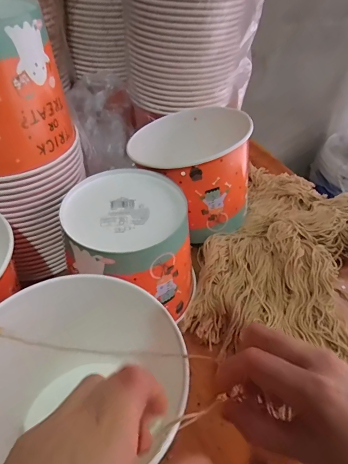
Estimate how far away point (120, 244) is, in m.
0.340
